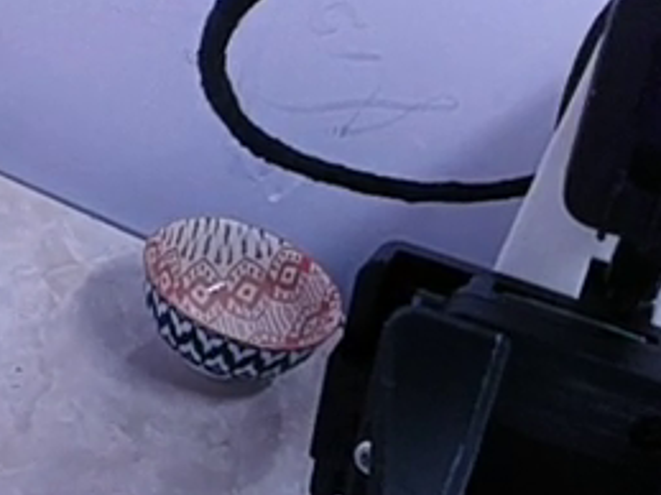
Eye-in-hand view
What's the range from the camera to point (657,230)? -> approx. 0.136 m
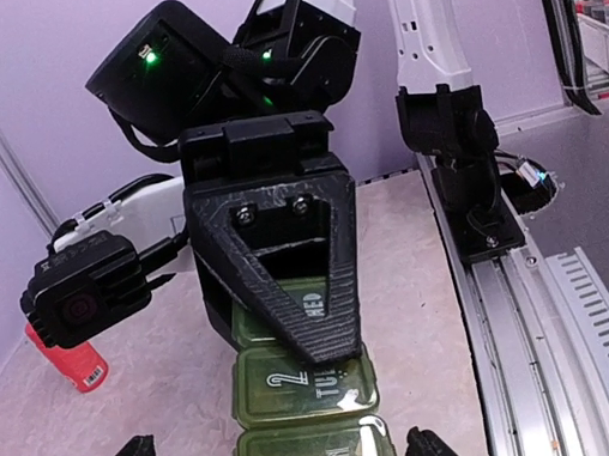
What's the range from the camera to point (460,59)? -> approx. 0.360 m
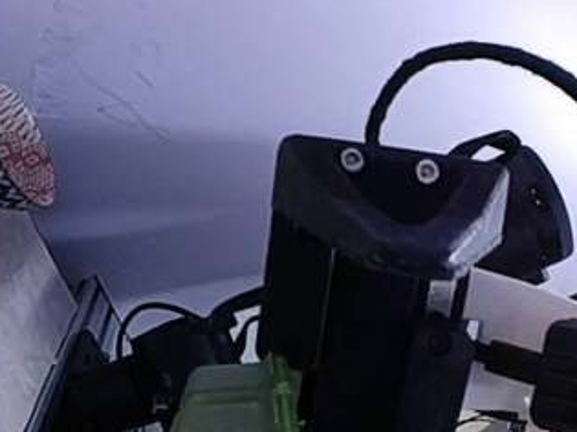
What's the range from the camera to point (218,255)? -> approx. 0.730 m
